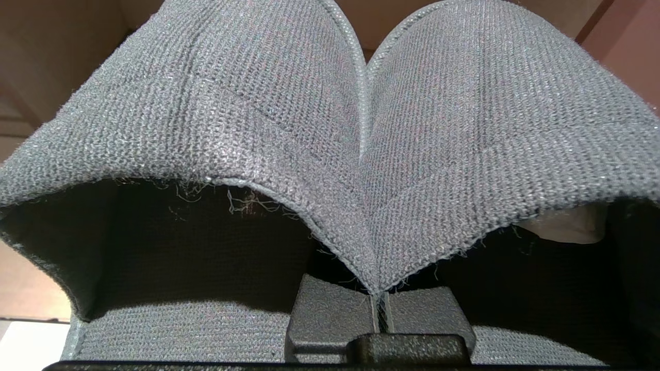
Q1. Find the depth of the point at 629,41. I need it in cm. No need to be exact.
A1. 53 centimetres, roughly.

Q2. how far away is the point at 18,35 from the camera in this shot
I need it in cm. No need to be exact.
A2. I'd estimate 75 centimetres.

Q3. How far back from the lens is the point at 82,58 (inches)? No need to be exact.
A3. It's about 37 inches away.

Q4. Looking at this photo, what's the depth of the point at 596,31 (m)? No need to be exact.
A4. Around 0.59 metres.

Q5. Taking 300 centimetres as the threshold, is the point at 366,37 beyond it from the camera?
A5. no

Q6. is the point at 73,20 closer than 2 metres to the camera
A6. yes

